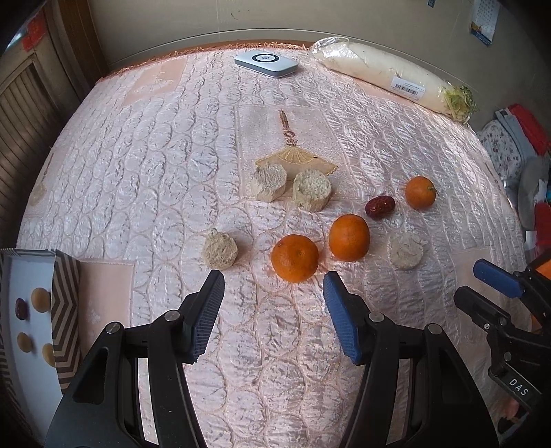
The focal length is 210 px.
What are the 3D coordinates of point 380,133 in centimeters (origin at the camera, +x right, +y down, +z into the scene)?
(13.5, -11.5, 22.3)

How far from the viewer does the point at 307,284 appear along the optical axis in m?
0.15

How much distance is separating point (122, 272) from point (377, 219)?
22.8 cm

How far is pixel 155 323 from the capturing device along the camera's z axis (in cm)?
6.9

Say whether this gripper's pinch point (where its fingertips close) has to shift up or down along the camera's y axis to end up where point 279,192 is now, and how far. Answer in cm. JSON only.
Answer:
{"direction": "up", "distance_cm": 6.1}

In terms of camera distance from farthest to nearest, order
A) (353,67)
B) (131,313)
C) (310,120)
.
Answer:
(353,67) → (310,120) → (131,313)

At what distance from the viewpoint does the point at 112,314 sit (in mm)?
127

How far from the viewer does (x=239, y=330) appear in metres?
0.13

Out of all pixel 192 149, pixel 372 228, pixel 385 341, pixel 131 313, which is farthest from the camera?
pixel 192 149

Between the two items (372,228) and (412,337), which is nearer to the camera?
(412,337)

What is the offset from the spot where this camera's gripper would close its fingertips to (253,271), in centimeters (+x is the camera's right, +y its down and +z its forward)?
(-1.3, -0.1, 2.1)

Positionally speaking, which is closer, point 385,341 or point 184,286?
point 385,341

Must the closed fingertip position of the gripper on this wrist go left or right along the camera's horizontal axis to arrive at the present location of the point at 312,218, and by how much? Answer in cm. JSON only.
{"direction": "right", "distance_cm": 3.3}

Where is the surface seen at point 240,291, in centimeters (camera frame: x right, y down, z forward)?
(-2.3, 4.7, 14.5)

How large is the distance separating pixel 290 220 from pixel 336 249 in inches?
1.80

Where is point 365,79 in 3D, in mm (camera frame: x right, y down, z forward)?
(152, -239, 263)

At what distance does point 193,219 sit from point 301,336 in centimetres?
12.3

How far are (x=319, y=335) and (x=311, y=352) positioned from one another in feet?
0.05

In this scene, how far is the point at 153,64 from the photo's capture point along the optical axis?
0.29 metres

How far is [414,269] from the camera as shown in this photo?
156 mm

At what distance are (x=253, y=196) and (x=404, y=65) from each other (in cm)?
32.3

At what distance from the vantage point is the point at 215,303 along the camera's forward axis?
10.0 centimetres

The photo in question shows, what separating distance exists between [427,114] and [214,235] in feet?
1.28

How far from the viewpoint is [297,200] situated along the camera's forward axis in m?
0.17

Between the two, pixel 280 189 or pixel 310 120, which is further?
pixel 310 120

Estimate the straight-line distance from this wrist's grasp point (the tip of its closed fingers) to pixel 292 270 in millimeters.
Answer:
15

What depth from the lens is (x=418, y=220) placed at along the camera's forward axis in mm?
176
